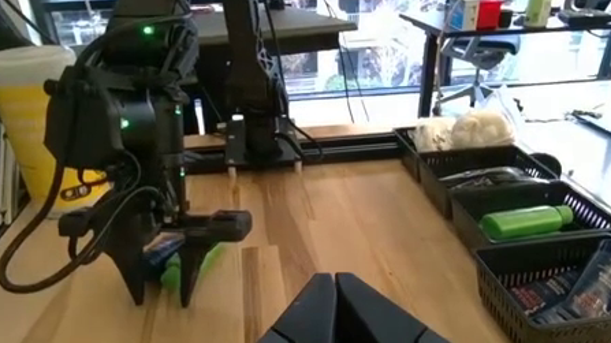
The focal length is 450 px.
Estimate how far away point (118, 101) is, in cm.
34.0
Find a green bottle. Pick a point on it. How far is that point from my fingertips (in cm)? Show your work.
Where the fingertips would meet: pixel (340, 287), depth ~ 10.9 cm
Green bottle: pixel (522, 222), depth ~ 48.7 cm
Forward = object depth - fingertip depth = 48.7 - 10.9 = 37.8 cm
Right of the fingertips ~ 23.7 cm
Down from the fingertips ~ -0.7 cm
Straight-line distance = sqrt(forward**2 + right**2 + down**2) = sqrt(37.8**2 + 23.7**2 + (-0.7)**2) = 44.6 cm
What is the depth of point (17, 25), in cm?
60.6
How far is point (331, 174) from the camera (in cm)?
71.2
